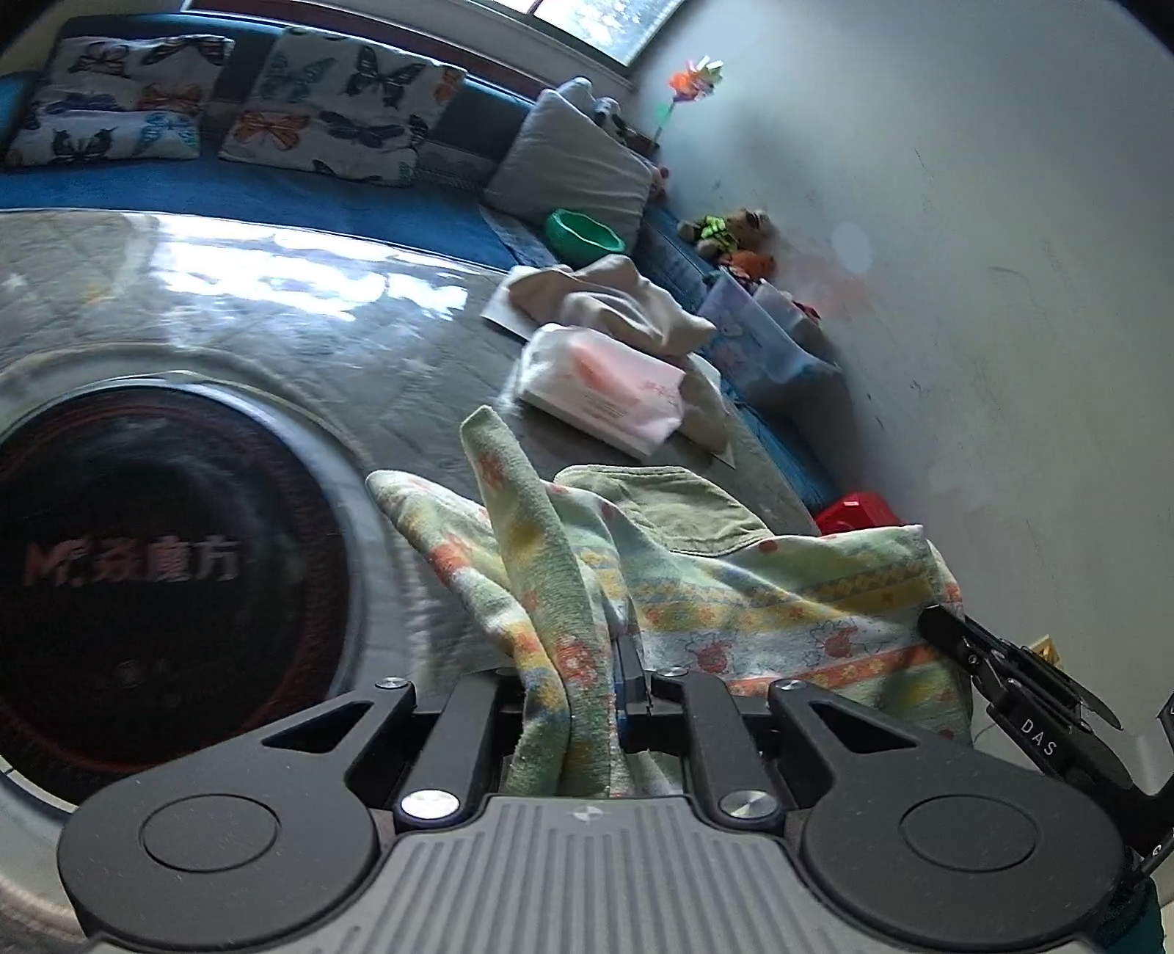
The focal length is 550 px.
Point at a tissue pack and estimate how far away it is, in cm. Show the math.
Location: (608, 388)
Edges: (523, 352), (681, 423)
Size in pixels = √((681 − 523)² + (423 − 352)²) = 173 px
Real size ≈ 14.9 cm
Distance = focal length × real size / size in pixels = 550 × 14.9 / 173 = 47.4 cm
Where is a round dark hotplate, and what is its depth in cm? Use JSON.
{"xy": [169, 573], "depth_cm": 20.5}
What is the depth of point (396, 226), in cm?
129.3
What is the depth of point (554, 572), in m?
0.122
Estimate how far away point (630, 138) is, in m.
2.077
